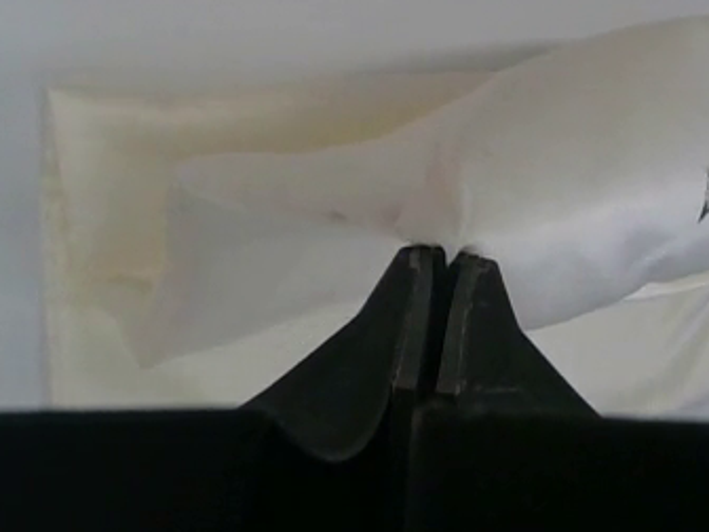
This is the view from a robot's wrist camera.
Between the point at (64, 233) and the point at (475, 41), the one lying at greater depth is the point at (475, 41).
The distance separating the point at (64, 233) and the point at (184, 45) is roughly 4 inches.
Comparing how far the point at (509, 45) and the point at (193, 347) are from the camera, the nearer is the point at (193, 347).
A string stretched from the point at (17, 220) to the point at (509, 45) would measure 12 inches.
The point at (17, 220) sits 15 inches from the camera.
